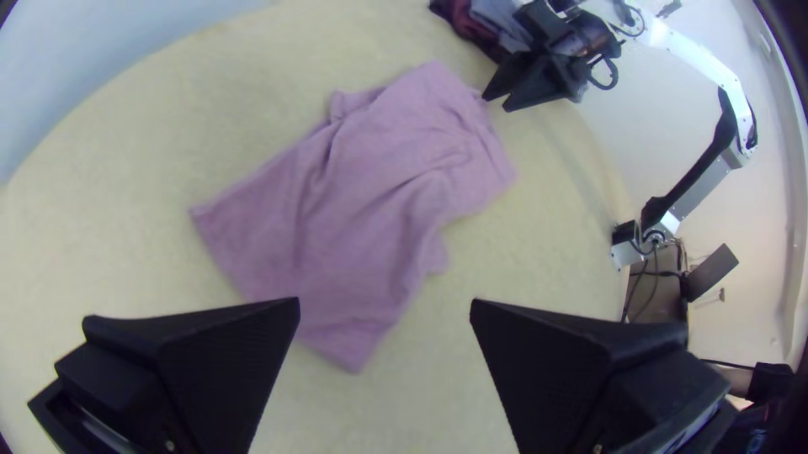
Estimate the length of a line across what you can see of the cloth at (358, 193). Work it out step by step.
Real span ≈ 17.3 cm
Edges: (298, 143), (445, 266)
Span in pixels = √((445 - 298)² + (266 - 143)²) = 192 px
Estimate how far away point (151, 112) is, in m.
0.191
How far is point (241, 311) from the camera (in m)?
0.071
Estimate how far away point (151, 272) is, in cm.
16.5
